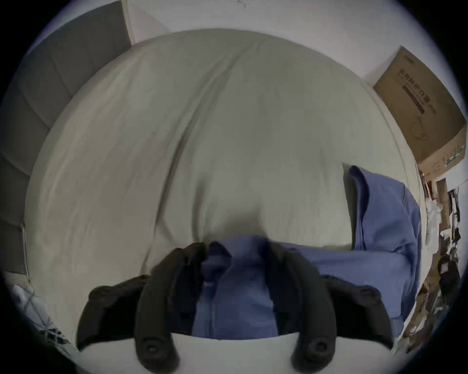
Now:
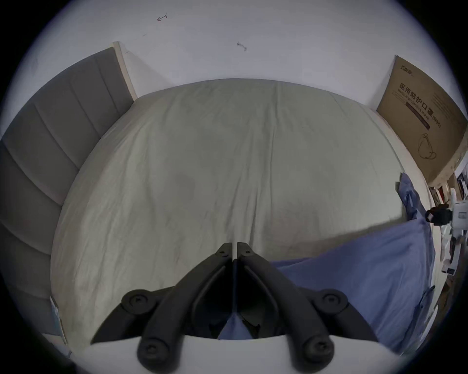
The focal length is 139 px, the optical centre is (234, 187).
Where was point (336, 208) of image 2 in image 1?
[305, 91]
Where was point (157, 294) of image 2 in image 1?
on the gripper
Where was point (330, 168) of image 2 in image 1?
[302, 74]
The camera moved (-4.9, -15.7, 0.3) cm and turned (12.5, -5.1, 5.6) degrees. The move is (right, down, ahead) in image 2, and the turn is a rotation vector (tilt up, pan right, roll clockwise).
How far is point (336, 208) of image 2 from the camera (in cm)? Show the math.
Same point in image 1: (305, 91)
Lens distortion: too large to triangulate
Depth ≈ 18.2 cm
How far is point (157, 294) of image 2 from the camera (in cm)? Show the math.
Same point in image 1: it moves with the camera, so can't triangulate
Depth ≈ 5.0 cm
